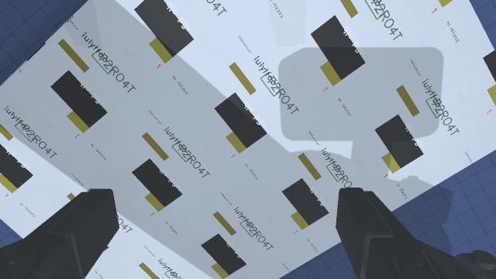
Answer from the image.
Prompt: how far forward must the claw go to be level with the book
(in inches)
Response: 2.0 inches.

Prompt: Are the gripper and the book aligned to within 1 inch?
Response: Yes.

